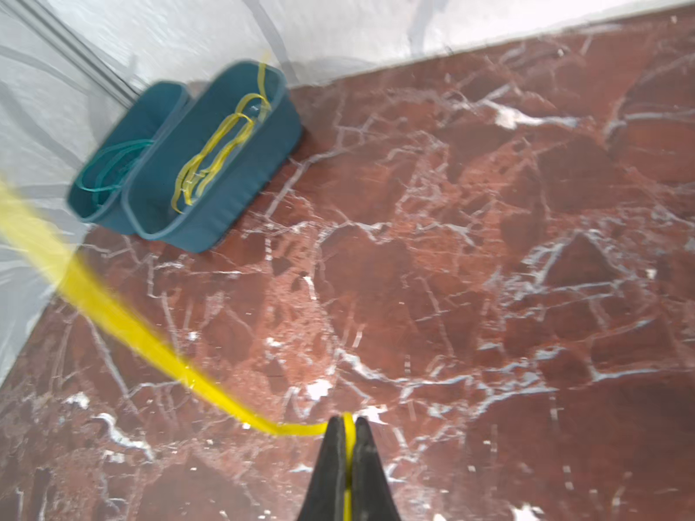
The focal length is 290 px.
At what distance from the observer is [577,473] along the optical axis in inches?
6.87

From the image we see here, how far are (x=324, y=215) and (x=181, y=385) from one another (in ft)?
0.760

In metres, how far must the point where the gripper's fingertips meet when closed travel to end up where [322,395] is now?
0.168

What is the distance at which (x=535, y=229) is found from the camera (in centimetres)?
23.6

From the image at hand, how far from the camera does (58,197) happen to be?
545mm

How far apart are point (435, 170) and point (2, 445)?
2.145ft

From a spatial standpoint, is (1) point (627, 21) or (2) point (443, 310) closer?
(2) point (443, 310)

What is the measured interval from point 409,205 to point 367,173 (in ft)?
0.216

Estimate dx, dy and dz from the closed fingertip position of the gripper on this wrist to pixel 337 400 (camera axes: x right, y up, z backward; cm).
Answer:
(-0.6, -5.8, -15.0)

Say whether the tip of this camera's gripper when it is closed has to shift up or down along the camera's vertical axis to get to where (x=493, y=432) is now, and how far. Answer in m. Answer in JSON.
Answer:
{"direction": "down", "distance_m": 0.057}

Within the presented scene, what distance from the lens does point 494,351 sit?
8.45 inches

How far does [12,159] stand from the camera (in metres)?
0.490

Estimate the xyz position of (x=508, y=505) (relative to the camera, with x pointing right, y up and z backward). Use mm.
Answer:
(99, -141, -181)

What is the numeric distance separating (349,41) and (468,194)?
28.6cm

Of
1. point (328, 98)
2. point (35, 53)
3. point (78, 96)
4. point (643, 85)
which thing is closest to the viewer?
point (643, 85)

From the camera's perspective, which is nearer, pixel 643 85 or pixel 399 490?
pixel 399 490

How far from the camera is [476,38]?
361 millimetres

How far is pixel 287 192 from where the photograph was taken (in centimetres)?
36.3

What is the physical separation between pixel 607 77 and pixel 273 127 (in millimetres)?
324

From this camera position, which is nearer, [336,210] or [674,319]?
[674,319]

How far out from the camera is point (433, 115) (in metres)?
0.320

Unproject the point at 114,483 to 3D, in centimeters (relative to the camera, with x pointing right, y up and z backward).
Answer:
(-24.2, -21.6, -30.0)

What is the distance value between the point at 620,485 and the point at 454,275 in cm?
14.8

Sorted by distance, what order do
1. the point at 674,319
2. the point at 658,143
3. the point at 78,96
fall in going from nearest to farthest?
the point at 674,319
the point at 658,143
the point at 78,96

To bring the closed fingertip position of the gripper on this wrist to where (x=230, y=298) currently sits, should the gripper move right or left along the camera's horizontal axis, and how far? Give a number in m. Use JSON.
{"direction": "left", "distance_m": 0.132}

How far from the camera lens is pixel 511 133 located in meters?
0.275

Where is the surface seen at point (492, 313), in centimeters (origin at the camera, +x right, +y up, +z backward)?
(11.0, -3.8, -22.5)
